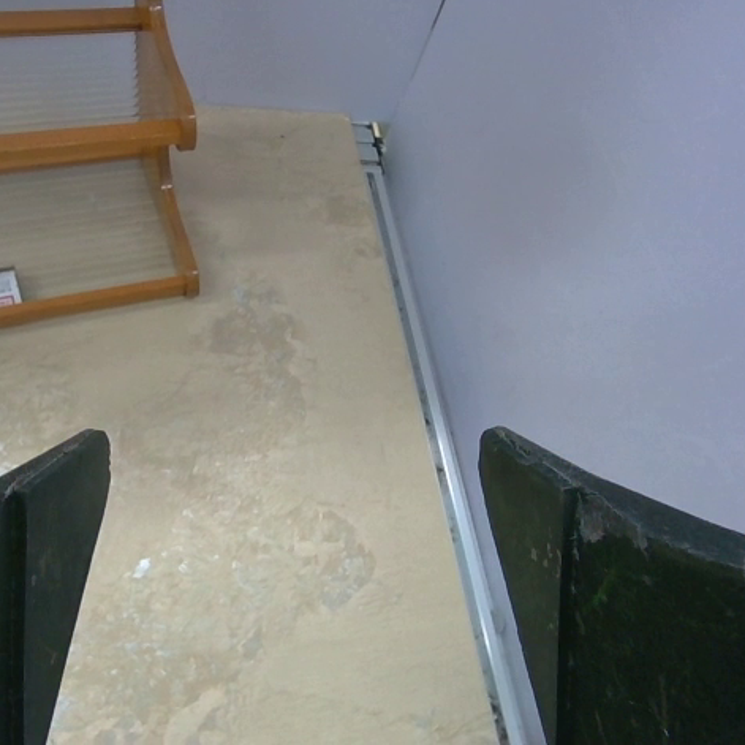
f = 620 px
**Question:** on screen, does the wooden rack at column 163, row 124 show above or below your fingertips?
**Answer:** above

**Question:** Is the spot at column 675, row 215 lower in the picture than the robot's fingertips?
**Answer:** no

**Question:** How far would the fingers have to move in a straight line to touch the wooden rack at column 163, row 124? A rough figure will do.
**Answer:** ~0.37 m

